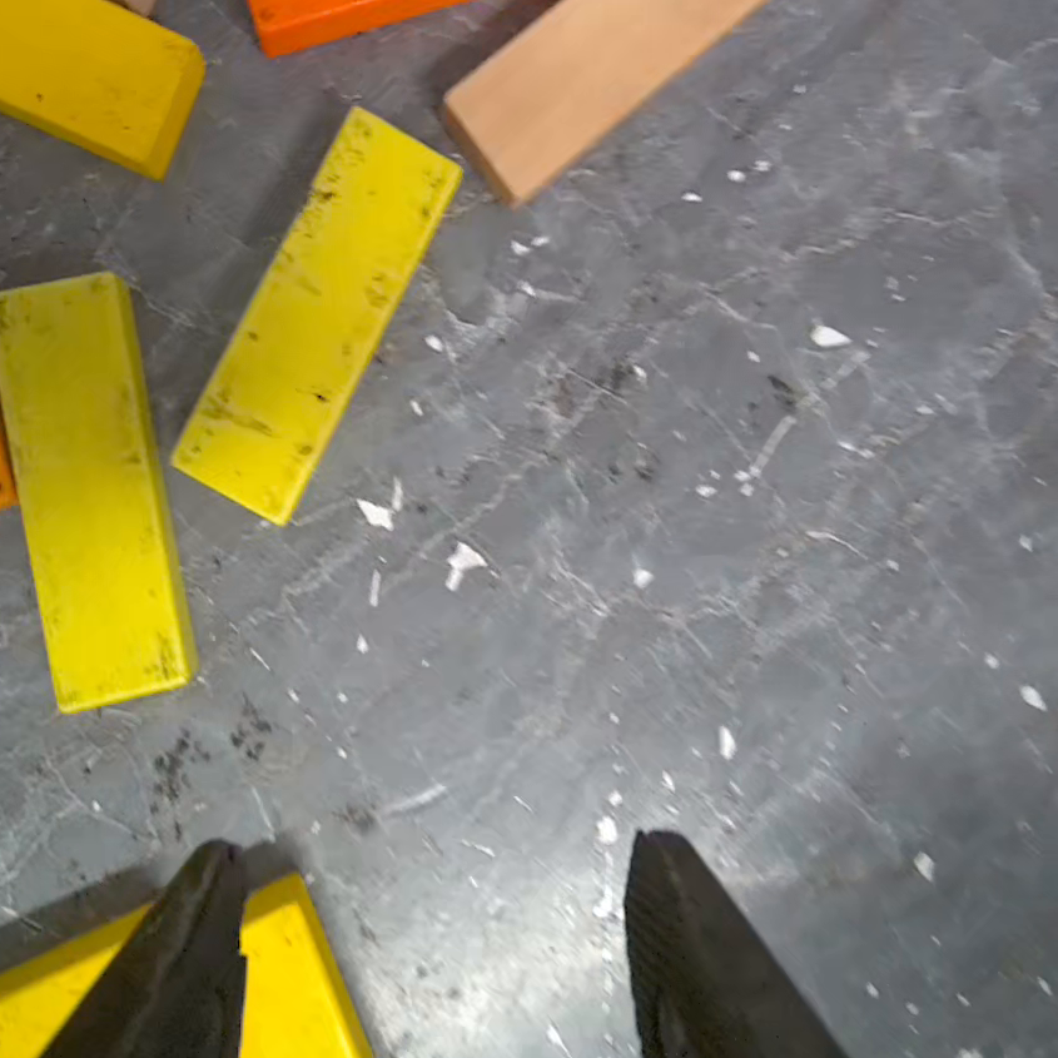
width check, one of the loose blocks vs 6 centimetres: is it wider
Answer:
no
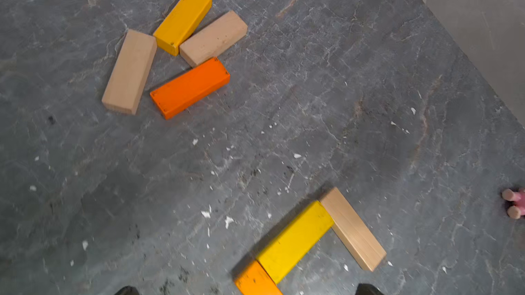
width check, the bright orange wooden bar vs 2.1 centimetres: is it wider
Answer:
yes
